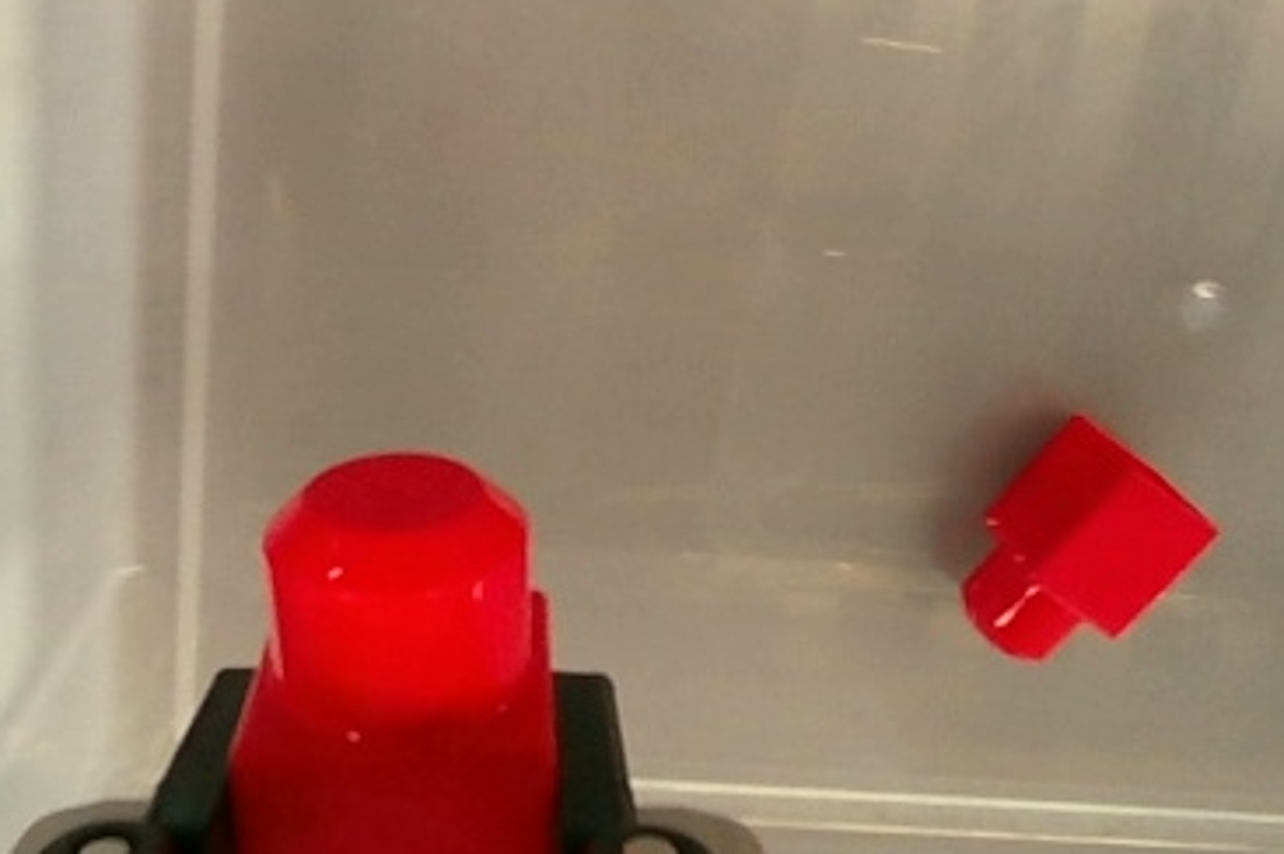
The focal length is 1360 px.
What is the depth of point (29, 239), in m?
0.273
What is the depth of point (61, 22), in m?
0.280
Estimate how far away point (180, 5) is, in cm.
30.1
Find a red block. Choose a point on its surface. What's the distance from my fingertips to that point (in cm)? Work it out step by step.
Where the fingertips would meet: pixel (408, 804), depth ≈ 16.4 cm
Red block: pixel (397, 750), depth ≈ 12.7 cm
Ahead = object depth − fingertip depth = 12.7 − 16.4 = -3.7 cm
Right of the fingertips ≈ 0.1 cm
Down from the fingertips ≈ -1.9 cm
Total distance = √(ahead² + right² + down²) = √((-3.7)² + 0.1² + (-1.9)²) = 4.2 cm
